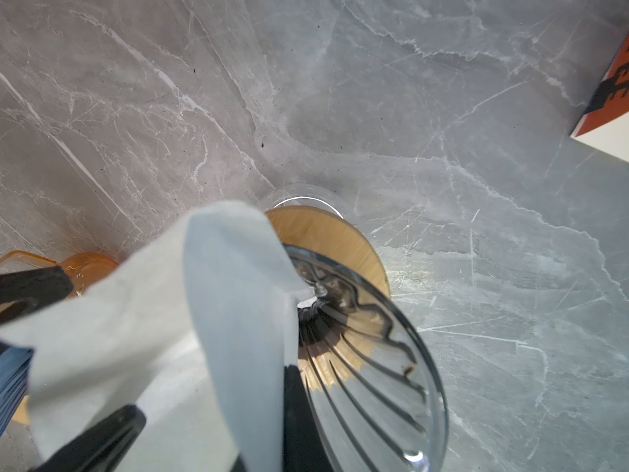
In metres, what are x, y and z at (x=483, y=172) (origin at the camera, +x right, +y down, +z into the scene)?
(0.144, -0.052, 0.245)

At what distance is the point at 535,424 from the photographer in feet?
0.979

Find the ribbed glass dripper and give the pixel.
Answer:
(379, 368)

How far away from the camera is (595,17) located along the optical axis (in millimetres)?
219

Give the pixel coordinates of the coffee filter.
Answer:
[146,327]

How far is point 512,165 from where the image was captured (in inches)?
9.59

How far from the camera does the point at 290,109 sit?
237mm

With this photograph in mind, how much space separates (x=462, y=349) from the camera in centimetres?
28.3

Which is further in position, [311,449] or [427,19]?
[427,19]

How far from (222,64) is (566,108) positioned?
28.9 cm

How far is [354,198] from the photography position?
0.830 feet

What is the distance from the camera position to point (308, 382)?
14.3 centimetres

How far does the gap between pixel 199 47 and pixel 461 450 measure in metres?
0.465

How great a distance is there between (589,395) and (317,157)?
337mm

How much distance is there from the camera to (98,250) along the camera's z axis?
10.74 inches

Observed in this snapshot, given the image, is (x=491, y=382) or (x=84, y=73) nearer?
(x=84, y=73)

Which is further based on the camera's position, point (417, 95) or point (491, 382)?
point (491, 382)

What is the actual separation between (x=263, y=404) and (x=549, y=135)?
0.290 metres

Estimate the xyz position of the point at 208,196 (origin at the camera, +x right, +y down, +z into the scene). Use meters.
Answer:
(-0.109, -0.038, 0.256)
